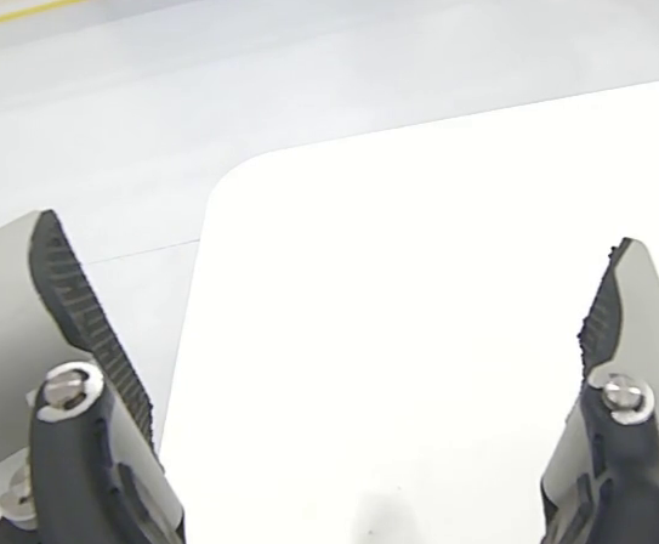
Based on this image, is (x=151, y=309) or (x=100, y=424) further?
(x=151, y=309)

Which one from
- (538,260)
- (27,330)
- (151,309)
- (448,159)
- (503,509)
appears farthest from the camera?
(151,309)

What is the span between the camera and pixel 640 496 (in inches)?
3.05

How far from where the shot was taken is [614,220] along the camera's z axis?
0.33 metres

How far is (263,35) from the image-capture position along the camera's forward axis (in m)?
2.00

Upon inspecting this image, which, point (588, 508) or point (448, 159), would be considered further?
point (448, 159)

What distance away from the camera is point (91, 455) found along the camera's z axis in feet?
0.28

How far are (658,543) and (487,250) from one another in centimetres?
28.1

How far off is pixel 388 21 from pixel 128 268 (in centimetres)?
115.8

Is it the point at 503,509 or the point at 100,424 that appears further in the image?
the point at 503,509

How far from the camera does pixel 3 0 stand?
2.69 m

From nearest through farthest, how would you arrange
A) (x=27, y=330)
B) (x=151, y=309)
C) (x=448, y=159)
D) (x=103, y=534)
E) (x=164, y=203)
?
(x=103, y=534) < (x=27, y=330) < (x=448, y=159) < (x=151, y=309) < (x=164, y=203)

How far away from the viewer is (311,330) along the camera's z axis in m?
0.33

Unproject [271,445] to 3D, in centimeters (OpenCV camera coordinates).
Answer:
(-2.9, 8.6, 29.6)

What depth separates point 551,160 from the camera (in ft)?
1.24

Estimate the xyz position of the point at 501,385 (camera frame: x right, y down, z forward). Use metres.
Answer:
(0.085, 0.056, 0.286)

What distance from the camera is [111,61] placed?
6.936ft

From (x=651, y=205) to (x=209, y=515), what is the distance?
29.8 centimetres

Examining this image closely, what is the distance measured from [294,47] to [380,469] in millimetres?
1820

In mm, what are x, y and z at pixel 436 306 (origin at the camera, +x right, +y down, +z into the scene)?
(60, 19, 325)

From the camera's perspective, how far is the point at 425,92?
157.9cm

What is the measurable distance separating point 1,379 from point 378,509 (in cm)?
20.4

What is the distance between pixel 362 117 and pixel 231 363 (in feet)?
4.37
